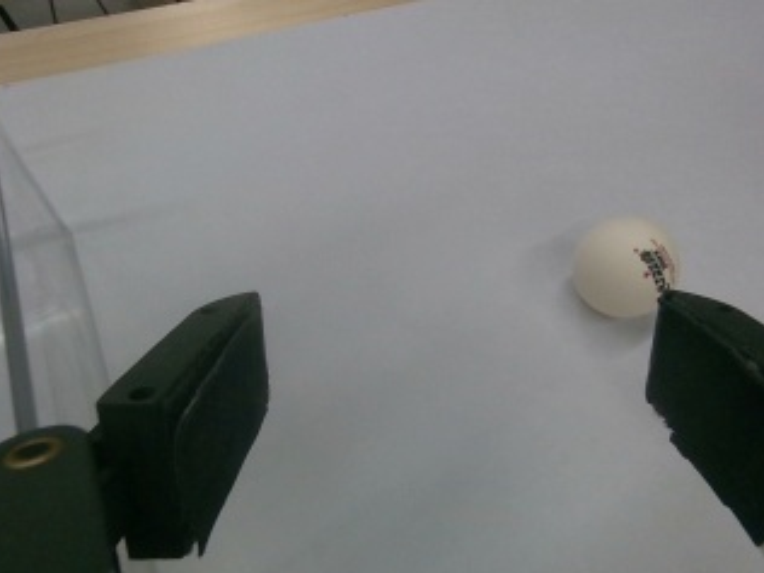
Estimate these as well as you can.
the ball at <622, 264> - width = 36 mm
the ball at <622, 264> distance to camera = 191 mm
